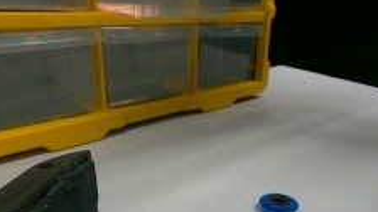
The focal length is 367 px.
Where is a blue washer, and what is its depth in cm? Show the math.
Position in the image: (277, 204)
Edge pixels: (260, 206), (297, 206)
Size in pixels = 297 − 260 = 37 px
Actual size ≈ 2.7 cm
Distance = focal length × actual size ÷ size in pixels = 367 × 2.7 ÷ 37 = 26.8 cm
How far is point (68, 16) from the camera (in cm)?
31.0
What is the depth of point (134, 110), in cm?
38.7
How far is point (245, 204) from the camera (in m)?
0.28
